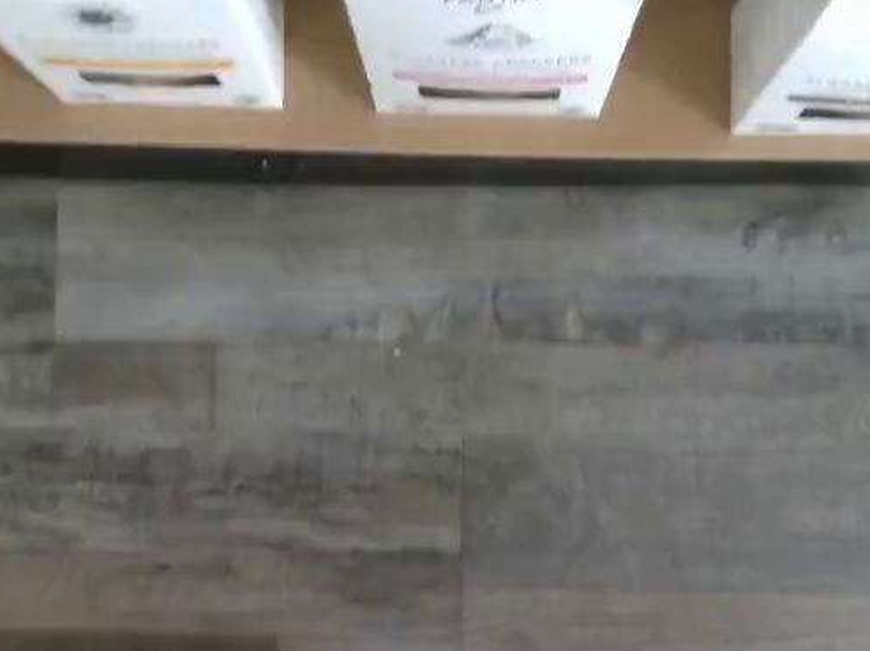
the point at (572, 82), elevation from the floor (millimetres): 126
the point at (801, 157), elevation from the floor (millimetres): 66
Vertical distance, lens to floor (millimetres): 634
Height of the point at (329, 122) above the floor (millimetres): 69
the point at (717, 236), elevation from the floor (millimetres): 0
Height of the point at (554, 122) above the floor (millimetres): 71
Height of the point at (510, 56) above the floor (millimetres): 164
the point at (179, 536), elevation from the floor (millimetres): 0
